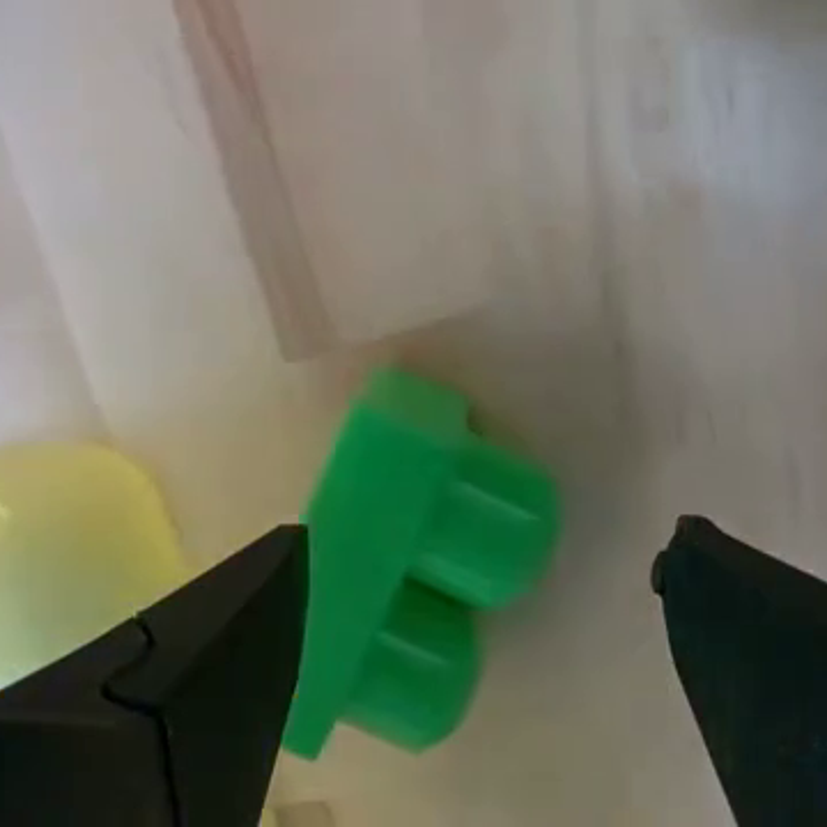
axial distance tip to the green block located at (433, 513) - 0.011 meters
